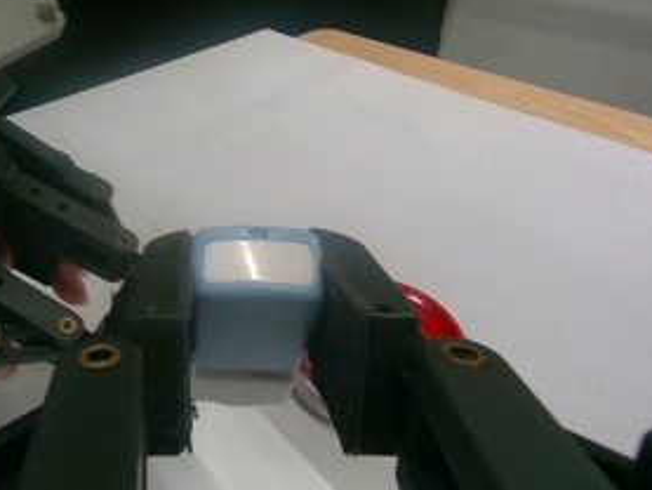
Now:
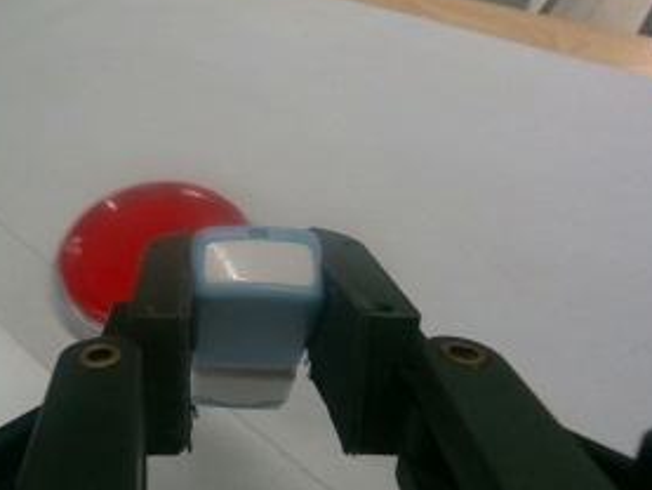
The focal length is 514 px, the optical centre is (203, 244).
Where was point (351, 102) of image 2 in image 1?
[545, 220]
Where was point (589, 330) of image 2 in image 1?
out of view
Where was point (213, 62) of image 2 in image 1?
[403, 165]
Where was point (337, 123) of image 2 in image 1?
[532, 239]
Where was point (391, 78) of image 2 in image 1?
[586, 201]
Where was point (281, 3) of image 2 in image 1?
[465, 113]
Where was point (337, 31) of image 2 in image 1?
[525, 147]
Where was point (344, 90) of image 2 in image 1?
[537, 207]
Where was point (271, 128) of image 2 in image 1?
[466, 236]
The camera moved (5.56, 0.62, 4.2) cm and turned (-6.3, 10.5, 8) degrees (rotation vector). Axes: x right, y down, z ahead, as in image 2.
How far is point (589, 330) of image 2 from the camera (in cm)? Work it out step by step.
Match in image 1: out of view, so can't triangulate
Estimated depth ≈ 18.0 cm
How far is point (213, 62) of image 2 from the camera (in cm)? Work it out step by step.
Match in image 1: (403, 165)
Lens distortion: small
Without the rotation = (403, 165) rotated by (6.3, -10.5, -8) degrees = (288, 91)
Disparity in x = 288 - 213 = 75 px
Pixels from centre = 288 - 203 = 85 px
Depth = (focal length · move right - pixels from centre · move ahead) / disparity = (514 · 5.56 - 85 · 4.2) / 75 = (2857.84 - 357) / 75 = 2500.84 / 75 = 33.3 cm
